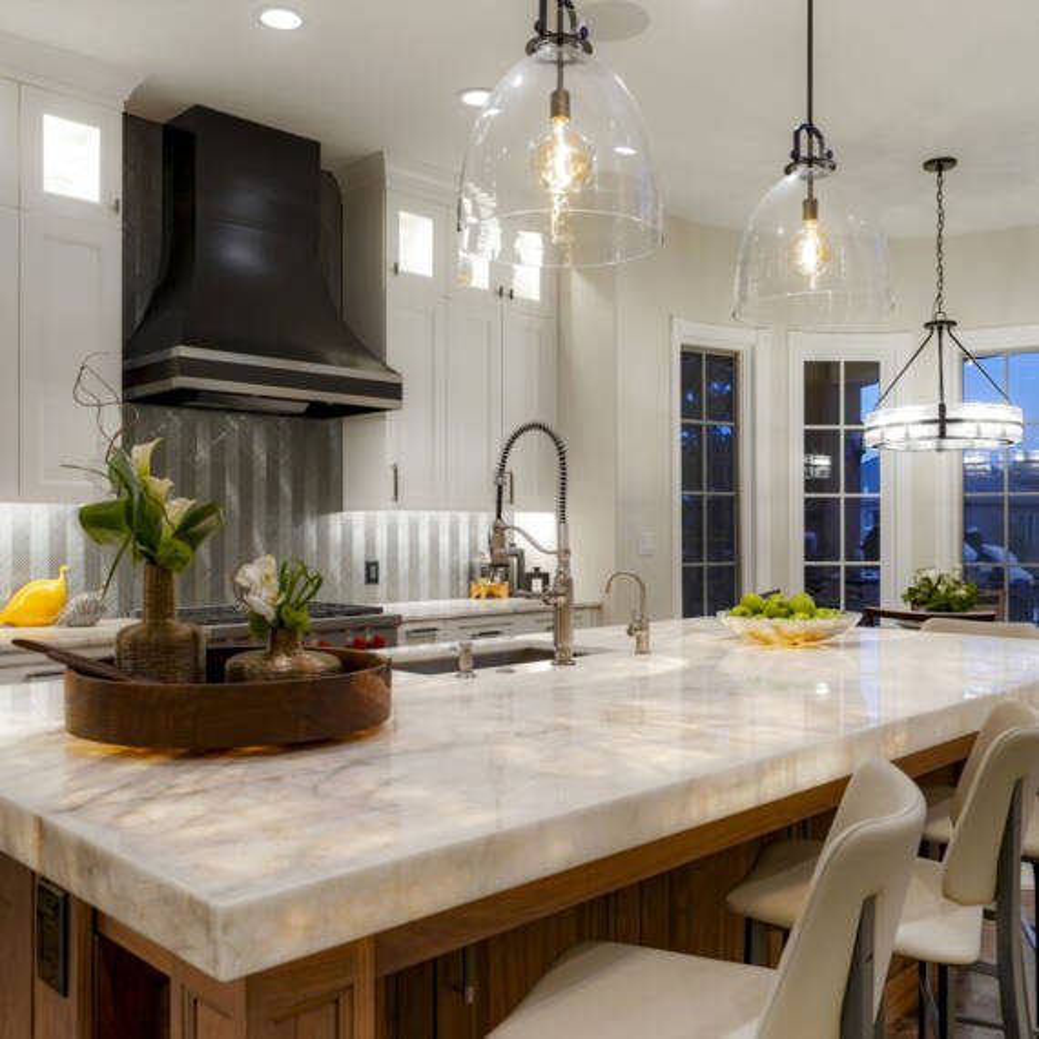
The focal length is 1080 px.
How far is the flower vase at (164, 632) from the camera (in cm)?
165.8
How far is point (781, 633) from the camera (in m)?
2.87
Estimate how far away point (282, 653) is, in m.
1.64
